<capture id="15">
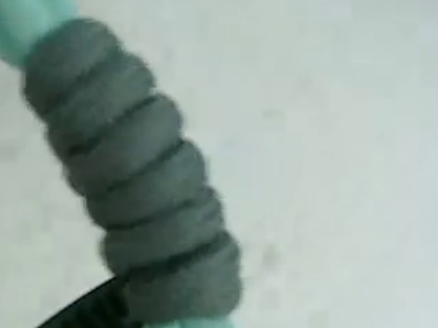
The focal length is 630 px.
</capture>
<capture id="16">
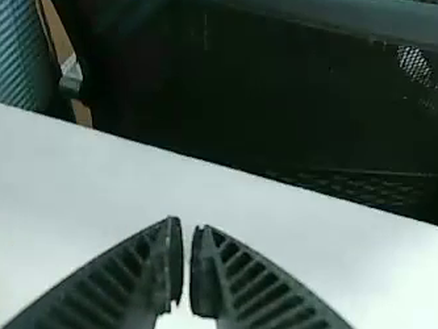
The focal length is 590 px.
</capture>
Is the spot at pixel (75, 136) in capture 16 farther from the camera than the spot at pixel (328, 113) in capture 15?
yes
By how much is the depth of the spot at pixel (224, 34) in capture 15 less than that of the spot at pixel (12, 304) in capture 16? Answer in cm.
9.6 centimetres
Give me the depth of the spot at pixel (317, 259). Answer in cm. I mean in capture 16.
~42.6 centimetres
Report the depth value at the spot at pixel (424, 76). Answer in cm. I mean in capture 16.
~43.4 centimetres
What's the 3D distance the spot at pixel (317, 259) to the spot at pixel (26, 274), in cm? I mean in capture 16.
~20.1 centimetres
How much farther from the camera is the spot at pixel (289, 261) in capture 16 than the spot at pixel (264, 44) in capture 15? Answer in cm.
12.8 centimetres
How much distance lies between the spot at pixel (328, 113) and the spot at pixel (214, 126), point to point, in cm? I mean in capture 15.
~5.8 centimetres
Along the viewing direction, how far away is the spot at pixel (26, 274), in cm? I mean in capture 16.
~40.2 centimetres
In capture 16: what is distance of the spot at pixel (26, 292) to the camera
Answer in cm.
~39.3 centimetres
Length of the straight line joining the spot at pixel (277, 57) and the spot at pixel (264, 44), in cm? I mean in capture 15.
~0.8 centimetres
